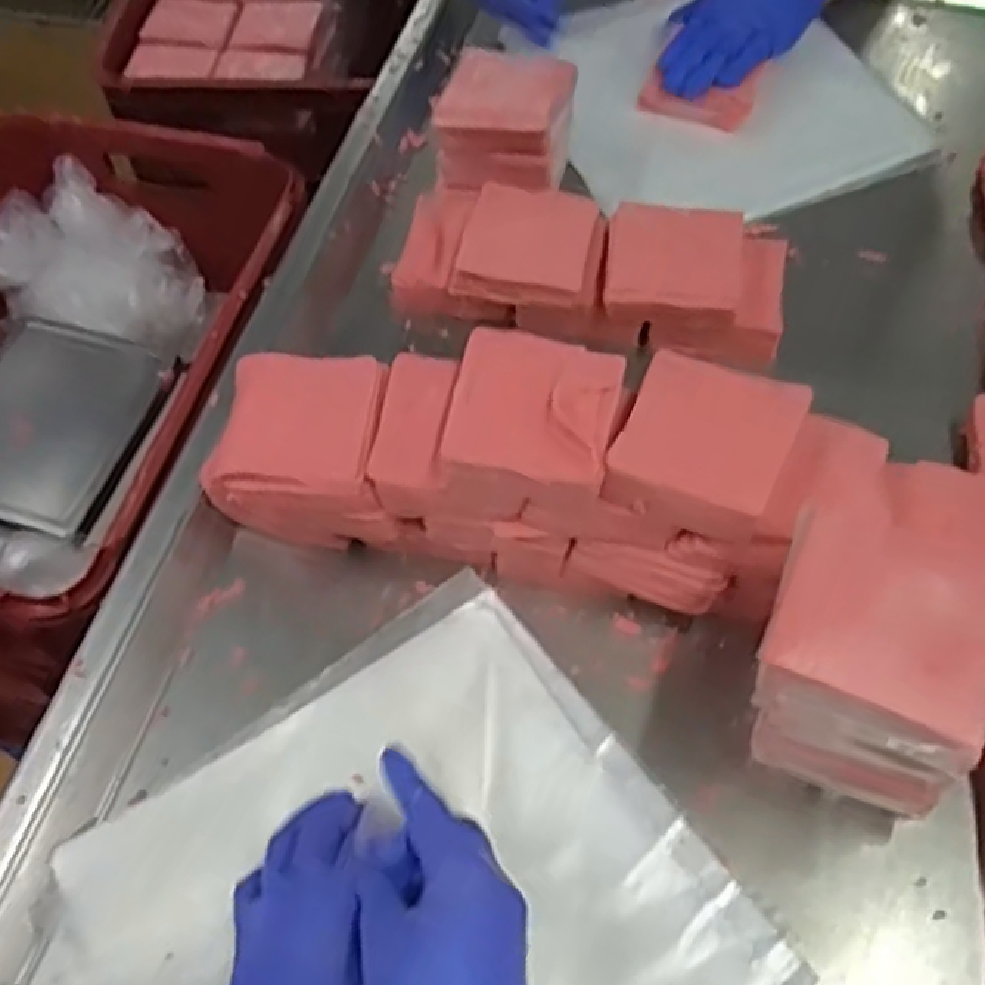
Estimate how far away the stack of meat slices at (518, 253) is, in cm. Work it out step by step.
Endpoints: (461, 236), (601, 257)
Actual span ≈ 10.0 cm
Apparent span = √((601 - 461)² + (257 - 236)²) = 142 px
Focal length ≈ 1000 px
Distance = focal length × actual span / apparent span = 1000 × 10.0 / 142 = 70.4 cm
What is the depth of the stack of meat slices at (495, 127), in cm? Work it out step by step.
Endpoints: (431, 118), (570, 118)
Actual span ≈ 10.7 cm
Apparent span = 570 - 431 = 139 px
Distance = focal length × actual span / apparent span = 1000 × 10.7 / 139 = 77.0 cm
